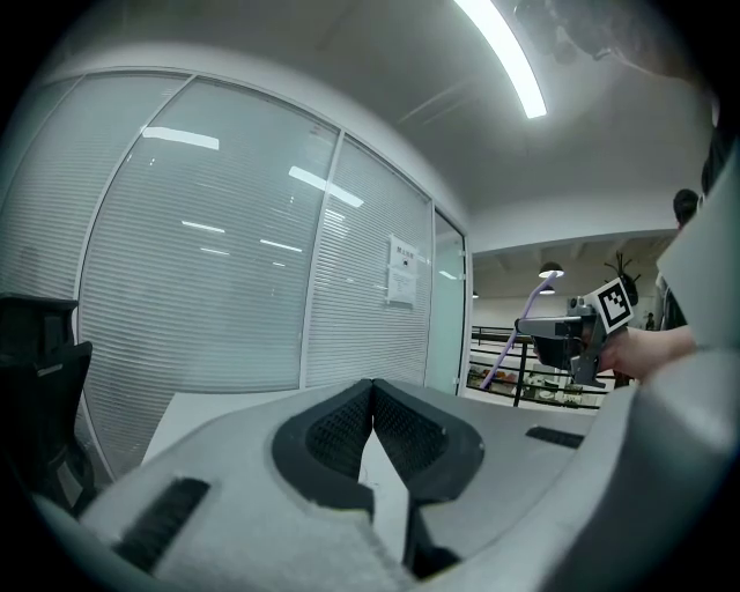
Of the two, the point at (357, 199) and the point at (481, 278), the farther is the point at (481, 278).
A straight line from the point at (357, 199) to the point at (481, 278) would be 5745 millimeters long.
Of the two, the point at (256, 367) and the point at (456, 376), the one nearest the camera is the point at (256, 367).
